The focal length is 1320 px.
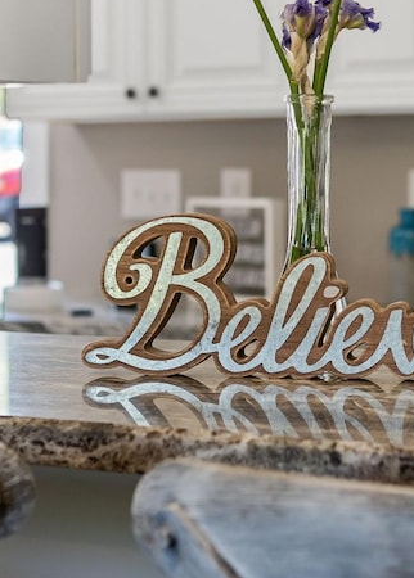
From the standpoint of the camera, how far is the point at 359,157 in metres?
3.20

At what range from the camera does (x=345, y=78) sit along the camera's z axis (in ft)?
9.39

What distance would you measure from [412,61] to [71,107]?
33.1 inches

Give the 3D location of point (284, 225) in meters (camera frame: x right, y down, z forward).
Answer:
(0.19, -0.15, 3.20)

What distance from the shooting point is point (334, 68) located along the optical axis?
289 cm

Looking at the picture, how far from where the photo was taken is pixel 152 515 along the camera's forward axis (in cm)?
59

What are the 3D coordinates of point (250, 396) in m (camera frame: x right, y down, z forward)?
(0.03, 0.08, 0.97)

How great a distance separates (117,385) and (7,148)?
3.01 meters

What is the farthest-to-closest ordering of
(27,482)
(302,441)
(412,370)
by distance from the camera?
(412,370), (302,441), (27,482)

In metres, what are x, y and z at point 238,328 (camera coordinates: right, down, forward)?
(0.02, 0.03, 1.03)

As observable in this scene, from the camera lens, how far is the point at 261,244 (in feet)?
10.3

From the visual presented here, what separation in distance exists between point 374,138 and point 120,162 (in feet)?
2.30

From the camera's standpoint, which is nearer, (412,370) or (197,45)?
(412,370)

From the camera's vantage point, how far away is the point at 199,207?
326 cm

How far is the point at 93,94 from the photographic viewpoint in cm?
312

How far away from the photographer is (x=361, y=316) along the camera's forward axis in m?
1.00

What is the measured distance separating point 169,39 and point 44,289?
0.66m

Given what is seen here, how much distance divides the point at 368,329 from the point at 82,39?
2.42 feet

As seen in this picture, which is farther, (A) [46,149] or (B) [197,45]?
(A) [46,149]

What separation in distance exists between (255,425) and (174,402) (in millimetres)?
111

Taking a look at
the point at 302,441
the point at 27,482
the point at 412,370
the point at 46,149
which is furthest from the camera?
the point at 46,149

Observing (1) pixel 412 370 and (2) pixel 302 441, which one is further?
(1) pixel 412 370

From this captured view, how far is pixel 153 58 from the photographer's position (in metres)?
3.07
